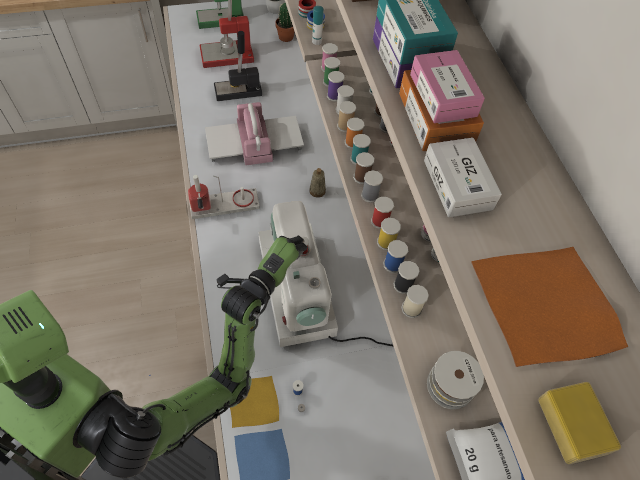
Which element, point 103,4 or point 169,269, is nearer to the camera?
point 103,4

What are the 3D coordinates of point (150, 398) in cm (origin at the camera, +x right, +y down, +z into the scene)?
(-72.6, 67.9, 235.3)

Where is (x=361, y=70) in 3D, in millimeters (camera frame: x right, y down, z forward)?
(102, -418, 1355)

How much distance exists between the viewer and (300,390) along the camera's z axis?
4.907ft

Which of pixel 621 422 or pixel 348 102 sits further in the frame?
pixel 348 102

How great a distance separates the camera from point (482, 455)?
2.790 ft

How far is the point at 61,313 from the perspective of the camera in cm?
254.3

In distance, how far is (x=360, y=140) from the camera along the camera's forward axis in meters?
1.148

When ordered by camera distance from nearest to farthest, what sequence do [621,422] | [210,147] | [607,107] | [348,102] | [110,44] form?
[621,422] → [607,107] → [348,102] → [210,147] → [110,44]

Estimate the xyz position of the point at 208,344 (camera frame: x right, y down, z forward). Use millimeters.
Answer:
(-326, 305, 1604)

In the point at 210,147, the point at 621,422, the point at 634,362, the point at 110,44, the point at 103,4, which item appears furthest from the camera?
the point at 110,44

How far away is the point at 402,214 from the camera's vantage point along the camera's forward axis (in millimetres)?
1124

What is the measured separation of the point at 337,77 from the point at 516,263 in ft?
2.371

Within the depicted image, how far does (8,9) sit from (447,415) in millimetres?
2436

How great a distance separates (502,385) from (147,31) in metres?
2.517

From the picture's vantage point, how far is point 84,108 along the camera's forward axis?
289.1 cm

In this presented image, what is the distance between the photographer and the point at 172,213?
2.875 meters

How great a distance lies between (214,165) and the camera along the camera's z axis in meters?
1.968

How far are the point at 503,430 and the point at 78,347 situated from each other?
210.5 cm

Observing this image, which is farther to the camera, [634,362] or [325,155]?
[325,155]

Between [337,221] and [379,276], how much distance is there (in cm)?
83.2

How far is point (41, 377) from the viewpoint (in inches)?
37.98

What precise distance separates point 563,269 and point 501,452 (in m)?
0.341
